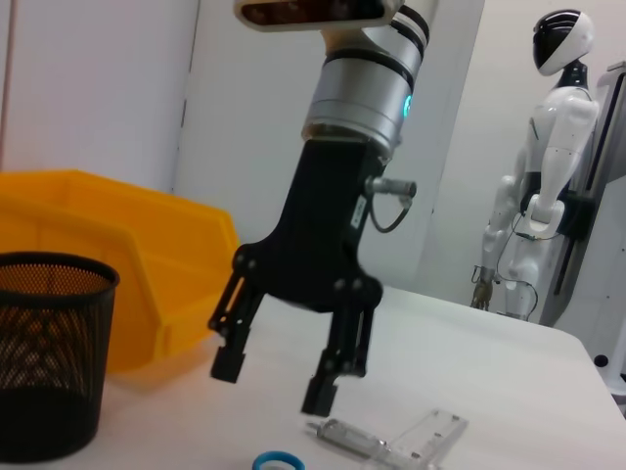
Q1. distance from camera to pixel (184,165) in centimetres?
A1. 92 cm

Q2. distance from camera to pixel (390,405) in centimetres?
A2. 50 cm

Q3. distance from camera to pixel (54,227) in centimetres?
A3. 45 cm

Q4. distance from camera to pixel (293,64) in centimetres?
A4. 86 cm

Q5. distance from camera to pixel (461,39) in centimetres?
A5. 81 cm

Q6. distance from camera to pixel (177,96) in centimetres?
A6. 88 cm

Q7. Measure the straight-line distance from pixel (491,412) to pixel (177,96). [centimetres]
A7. 62 cm

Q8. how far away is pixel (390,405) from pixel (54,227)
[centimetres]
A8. 30 cm

